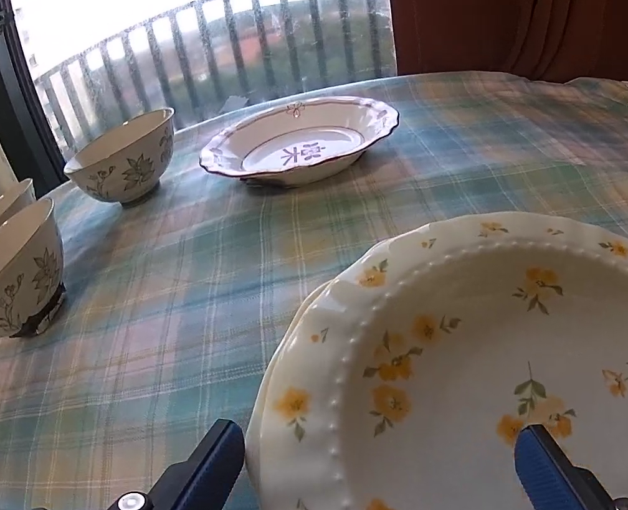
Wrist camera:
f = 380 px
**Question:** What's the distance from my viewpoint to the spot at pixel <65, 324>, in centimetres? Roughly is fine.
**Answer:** 24

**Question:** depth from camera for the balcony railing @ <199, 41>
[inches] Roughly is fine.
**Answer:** 68

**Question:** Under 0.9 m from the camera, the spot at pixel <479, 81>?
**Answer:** Yes

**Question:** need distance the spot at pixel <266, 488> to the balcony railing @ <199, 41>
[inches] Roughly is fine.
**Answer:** 83

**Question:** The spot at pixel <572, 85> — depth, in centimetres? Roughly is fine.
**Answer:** 44

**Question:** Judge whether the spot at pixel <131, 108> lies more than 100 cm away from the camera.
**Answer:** Yes

